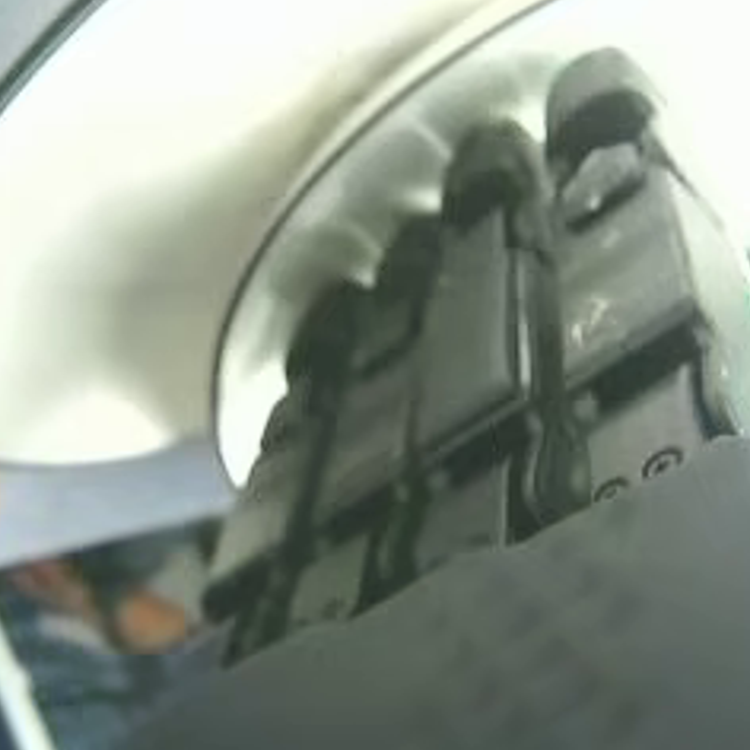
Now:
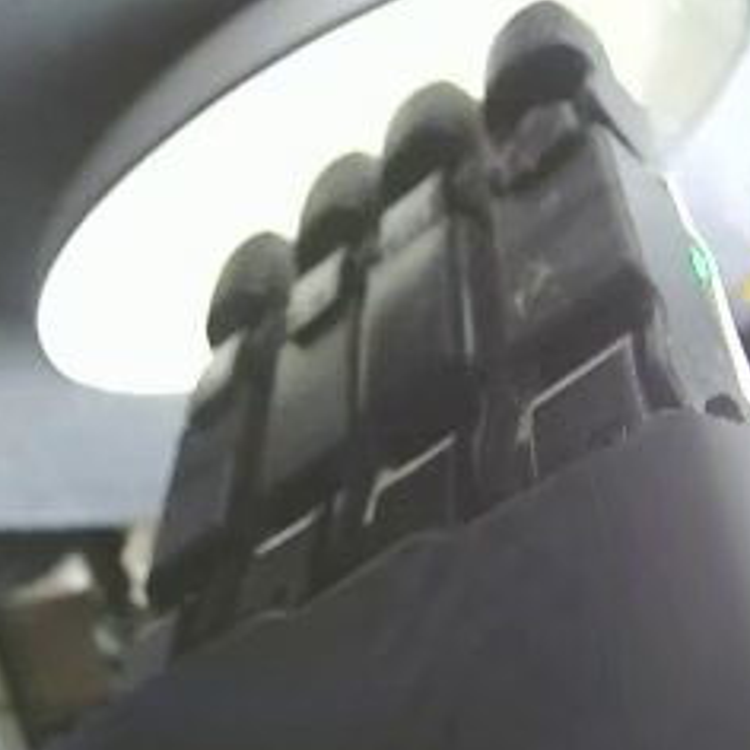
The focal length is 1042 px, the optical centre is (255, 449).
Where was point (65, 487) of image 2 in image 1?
[170, 492]
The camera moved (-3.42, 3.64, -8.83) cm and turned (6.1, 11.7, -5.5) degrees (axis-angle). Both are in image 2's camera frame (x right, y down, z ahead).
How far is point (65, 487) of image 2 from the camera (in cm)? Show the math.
Match in image 1: (170, 492)
Lens distortion: small
With the camera's turn undone = (170, 492) rotated by (-6.1, -11.7, 5.5) degrees = (-62, 589)
Shift in x = -62 - 65 = -127 px
Pixels from centre = -62 - 255 = -317 px
Depth = (focal length × move right - pixels from centre × move ahead) / shift = (1042 × (-3.42) - (-317) × (-8.83)) / (-127) = (-3563.64 - 2799.11) / (-127) = -6362.75 / (-127) = 50.1 cm
